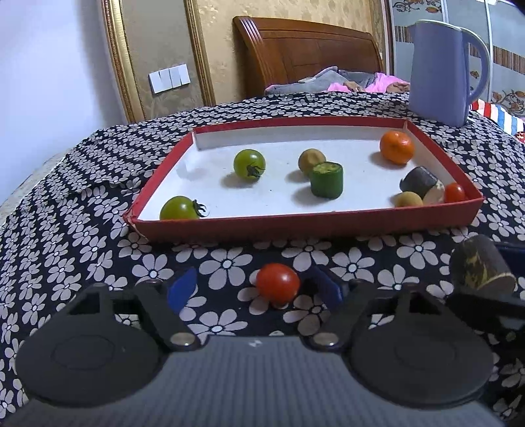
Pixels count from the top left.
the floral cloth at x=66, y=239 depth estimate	22.7 cm
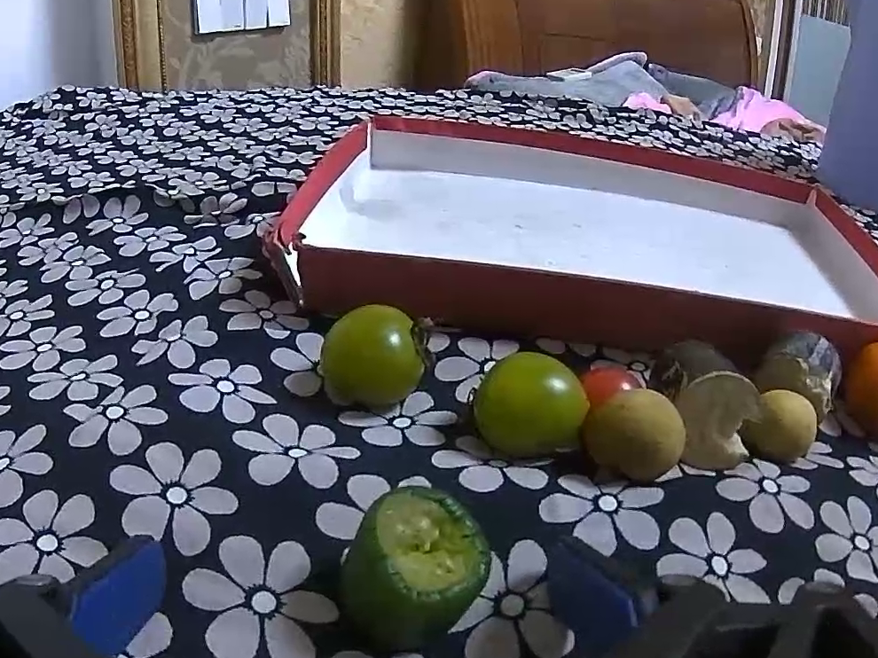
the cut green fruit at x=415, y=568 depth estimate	13.4 cm
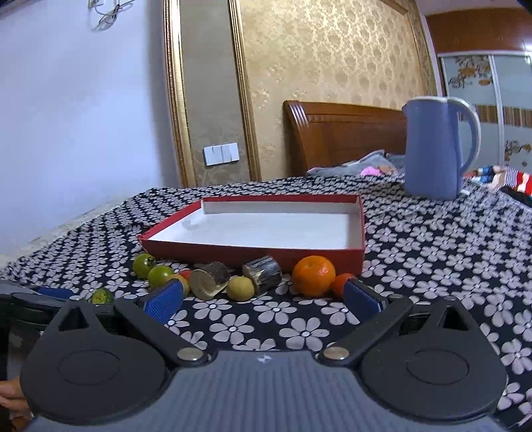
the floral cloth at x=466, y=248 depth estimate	25.1 cm
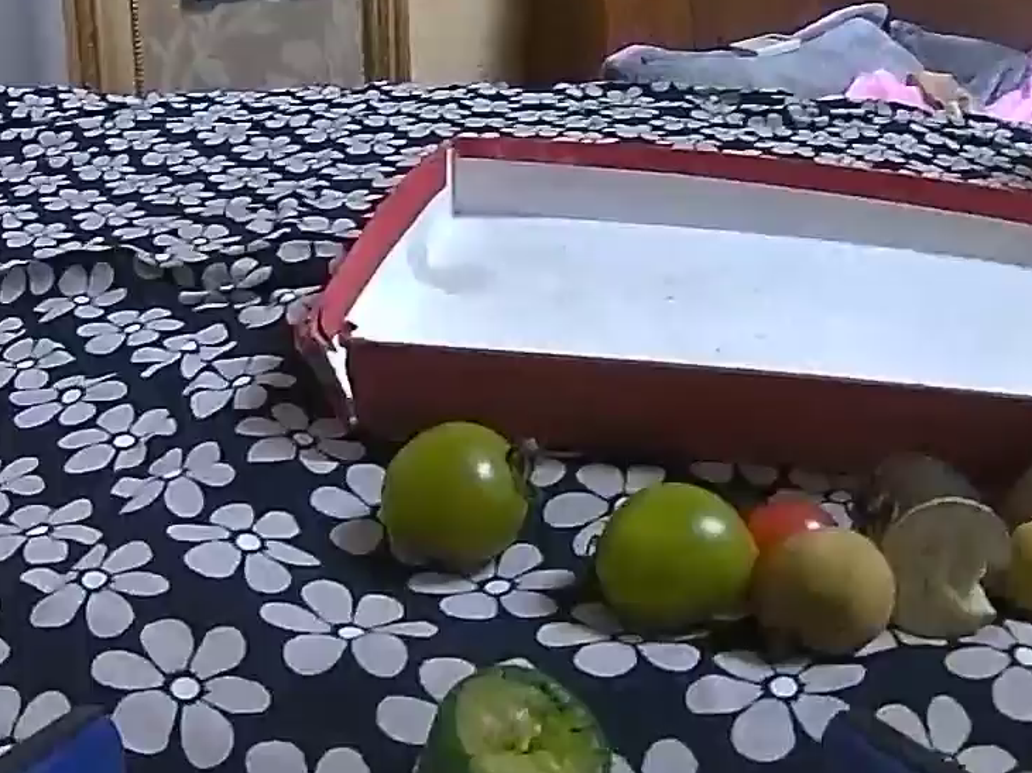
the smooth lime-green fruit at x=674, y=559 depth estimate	22.0 cm
